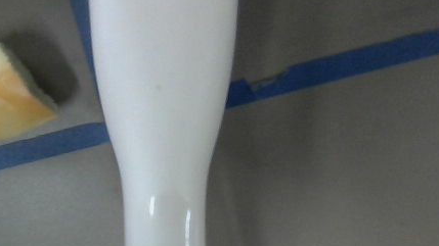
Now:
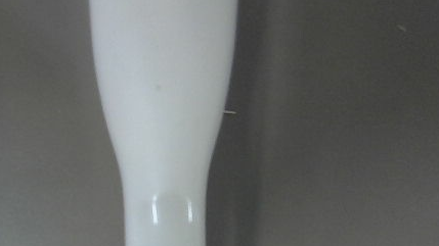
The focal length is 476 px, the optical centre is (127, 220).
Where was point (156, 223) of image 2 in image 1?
moved
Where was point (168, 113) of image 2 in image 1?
moved
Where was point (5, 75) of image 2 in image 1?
out of view
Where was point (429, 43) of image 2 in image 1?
out of view
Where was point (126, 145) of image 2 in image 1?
moved
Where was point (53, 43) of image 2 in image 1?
out of view
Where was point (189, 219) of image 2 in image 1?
moved
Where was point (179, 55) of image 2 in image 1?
moved
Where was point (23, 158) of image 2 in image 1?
out of view
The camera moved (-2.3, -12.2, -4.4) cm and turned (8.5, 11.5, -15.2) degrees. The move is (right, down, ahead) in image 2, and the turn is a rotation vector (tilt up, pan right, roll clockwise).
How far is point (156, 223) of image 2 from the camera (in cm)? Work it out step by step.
Match in image 1: it moved, so can't triangulate
Depth by eye ≈ 13.0 cm
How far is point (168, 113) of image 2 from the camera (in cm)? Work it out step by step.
Match in image 1: it moved, so can't triangulate
Depth by eye ≈ 12.4 cm
